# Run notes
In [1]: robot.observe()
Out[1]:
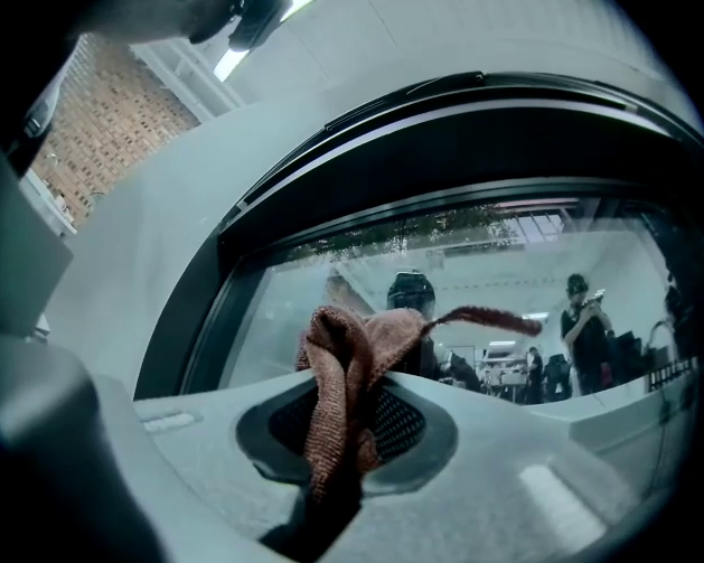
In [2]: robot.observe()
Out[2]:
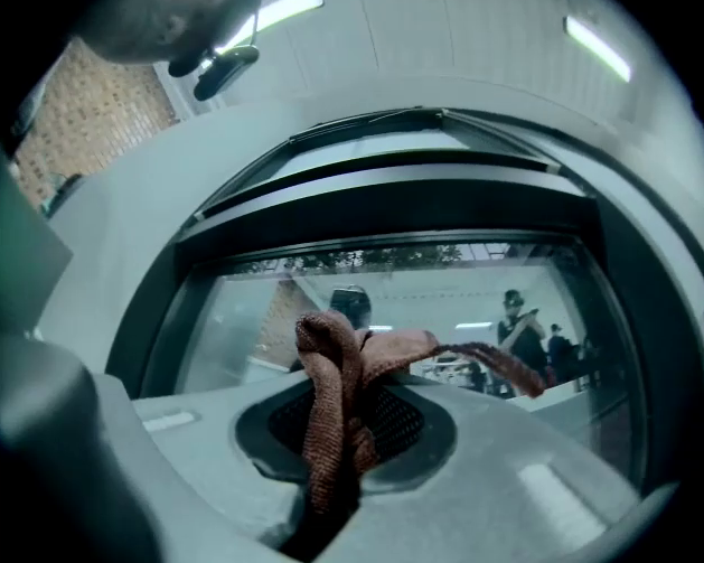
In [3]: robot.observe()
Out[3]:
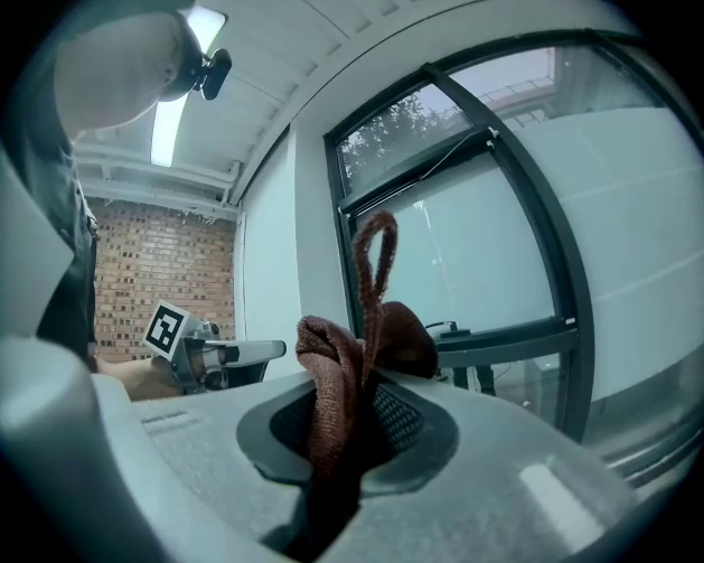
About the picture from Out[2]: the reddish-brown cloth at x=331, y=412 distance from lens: 2.8 in.
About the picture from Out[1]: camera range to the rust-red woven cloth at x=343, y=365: 3.4 in.
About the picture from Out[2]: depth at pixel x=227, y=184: 18.1 in.
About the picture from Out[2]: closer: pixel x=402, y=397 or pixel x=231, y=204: Pixel x=402, y=397.
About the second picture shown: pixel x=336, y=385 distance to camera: 3.1 in.
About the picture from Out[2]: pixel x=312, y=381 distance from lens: 3.2 in.
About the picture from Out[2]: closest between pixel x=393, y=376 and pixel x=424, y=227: Pixel x=393, y=376.
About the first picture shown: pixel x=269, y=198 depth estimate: 9.5 in.
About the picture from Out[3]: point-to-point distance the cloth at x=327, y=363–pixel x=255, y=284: 45.5 in.
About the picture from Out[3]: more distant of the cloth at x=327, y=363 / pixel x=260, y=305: Pixel x=260, y=305.
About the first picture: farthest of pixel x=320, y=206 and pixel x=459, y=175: Pixel x=320, y=206.
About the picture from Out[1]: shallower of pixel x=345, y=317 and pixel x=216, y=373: Pixel x=345, y=317.
